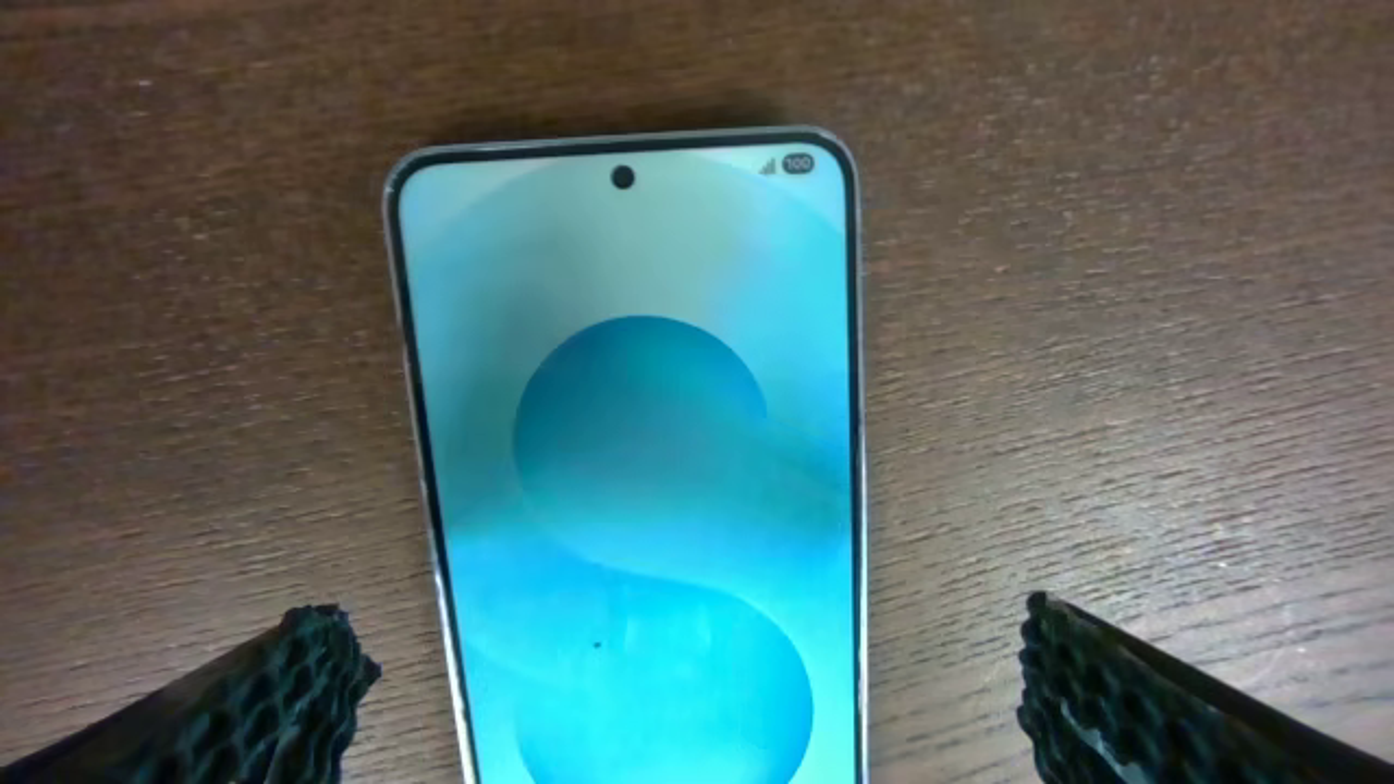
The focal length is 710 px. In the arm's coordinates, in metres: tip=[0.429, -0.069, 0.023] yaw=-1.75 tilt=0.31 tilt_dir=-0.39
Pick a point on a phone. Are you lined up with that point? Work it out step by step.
Phone: at (626, 268)
Where the gripper would land: (683, 574)
Gap right in the picture ≈ -0.010 m
Gap up in the picture ≈ 0.050 m
Picture right, in the arm's axes = (cos(yaw), sin(yaw)) = (cos(-1.75), sin(-1.75)) = (-0.178, -0.984)
Picture up, in the arm's axes = (-sin(yaw), cos(yaw)) = (0.984, -0.178)
Move = gap right × picture right + gap up × picture up = -0.010 × (-0.178, -0.984) + 0.050 × (0.984, -0.178) = (0.051, 0.001) m
Goal = tip + move = (0.429, -0.069) + (0.051, 0.001) = (0.480, -0.068) m
Distance to move = √(0.051² + 0.001²) = 0.051 m
Lined up (within 0.02 m)? 0.051 ≥ 0.02, so no
